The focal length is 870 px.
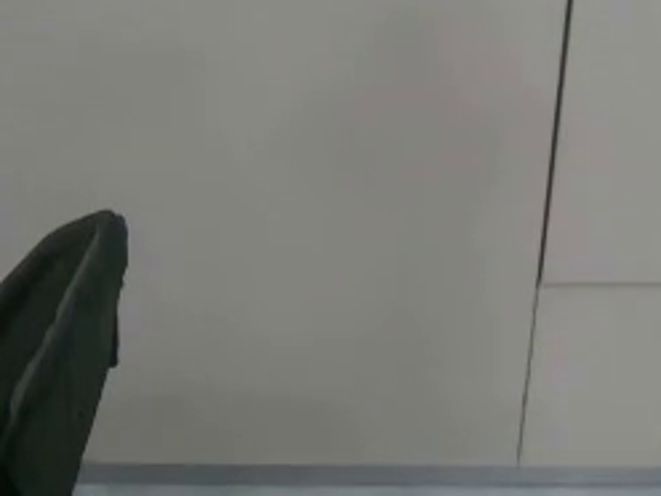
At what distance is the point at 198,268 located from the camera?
48.6 cm

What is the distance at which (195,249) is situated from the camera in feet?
1.563

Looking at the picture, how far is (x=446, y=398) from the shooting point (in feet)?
1.768

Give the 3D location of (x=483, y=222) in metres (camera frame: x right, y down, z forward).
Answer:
(0.079, -0.013, 0.442)

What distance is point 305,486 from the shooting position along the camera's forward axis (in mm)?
671

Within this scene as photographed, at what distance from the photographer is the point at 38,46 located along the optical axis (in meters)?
0.403

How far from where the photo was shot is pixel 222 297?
1.639 feet

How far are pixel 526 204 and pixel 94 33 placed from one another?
0.218 metres

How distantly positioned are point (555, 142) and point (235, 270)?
187 millimetres

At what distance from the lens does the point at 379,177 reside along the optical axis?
0.431 metres

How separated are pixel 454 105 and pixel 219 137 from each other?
113 millimetres

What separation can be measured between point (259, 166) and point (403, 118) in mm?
77

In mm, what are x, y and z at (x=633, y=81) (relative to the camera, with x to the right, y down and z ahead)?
(135, -74, 380)

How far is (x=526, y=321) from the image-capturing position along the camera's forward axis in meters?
0.487

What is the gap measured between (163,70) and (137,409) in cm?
26.1

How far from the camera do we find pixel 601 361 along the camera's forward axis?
50.4cm

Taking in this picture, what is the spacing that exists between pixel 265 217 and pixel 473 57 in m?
0.140

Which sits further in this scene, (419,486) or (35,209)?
(419,486)

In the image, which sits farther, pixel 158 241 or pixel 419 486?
pixel 419 486

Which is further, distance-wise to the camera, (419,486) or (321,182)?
(419,486)

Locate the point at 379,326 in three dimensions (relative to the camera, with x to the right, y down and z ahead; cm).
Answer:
(2.9, 4.6, 50.1)
